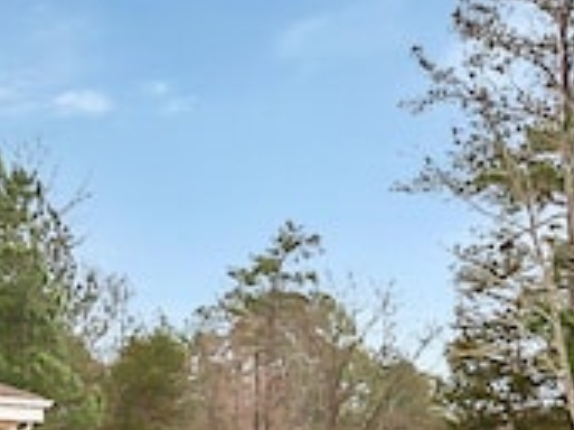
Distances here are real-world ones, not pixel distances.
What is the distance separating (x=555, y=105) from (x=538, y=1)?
54.9 inches

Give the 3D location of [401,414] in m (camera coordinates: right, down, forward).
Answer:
(2.95, 5.28, 34.61)

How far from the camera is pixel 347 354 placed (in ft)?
113

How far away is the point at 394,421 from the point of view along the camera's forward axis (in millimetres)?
34573

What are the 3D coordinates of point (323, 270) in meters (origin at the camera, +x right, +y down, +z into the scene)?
(0.92, 1.48, 34.68)

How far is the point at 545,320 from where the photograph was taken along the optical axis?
69.5ft

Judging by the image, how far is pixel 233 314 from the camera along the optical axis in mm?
34806

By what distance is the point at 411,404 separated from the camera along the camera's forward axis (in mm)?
34591

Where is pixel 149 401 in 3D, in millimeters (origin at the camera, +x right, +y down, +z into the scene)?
(-3492, 4720, 32562)

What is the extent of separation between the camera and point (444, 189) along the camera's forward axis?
17618 mm

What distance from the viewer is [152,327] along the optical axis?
34917mm

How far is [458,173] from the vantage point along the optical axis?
57.6ft

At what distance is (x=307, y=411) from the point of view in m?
34.9
